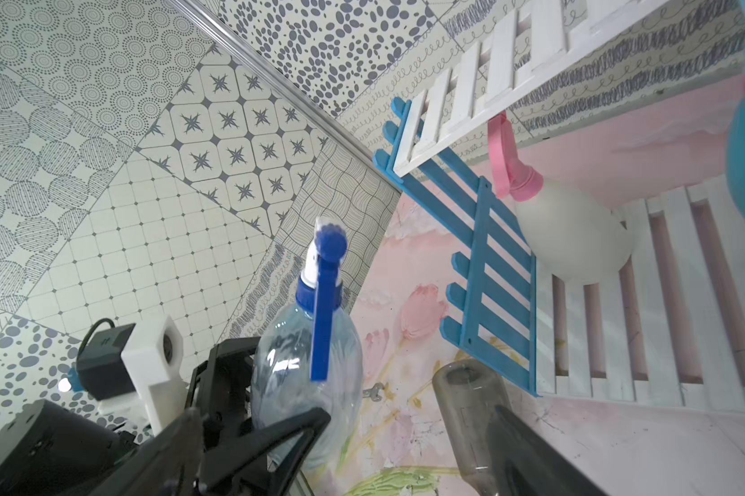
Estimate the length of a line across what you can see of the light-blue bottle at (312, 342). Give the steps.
Physical size ≈ 7.0 cm
Edges: (260, 339), (360, 345)
Size in pixels = √((360 - 260)² + (345 - 339)²) = 100 px
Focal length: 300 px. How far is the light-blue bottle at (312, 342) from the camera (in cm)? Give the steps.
Depth = focal length · physical size / size in pixels = 300 · 7.0 / 100 = 21.0 cm
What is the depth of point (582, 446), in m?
0.300
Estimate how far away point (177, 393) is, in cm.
20.5
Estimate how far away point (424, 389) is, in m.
0.485
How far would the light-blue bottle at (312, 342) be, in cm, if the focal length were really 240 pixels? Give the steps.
Depth = focal length · physical size / size in pixels = 240 · 7.0 / 100 = 16.8 cm
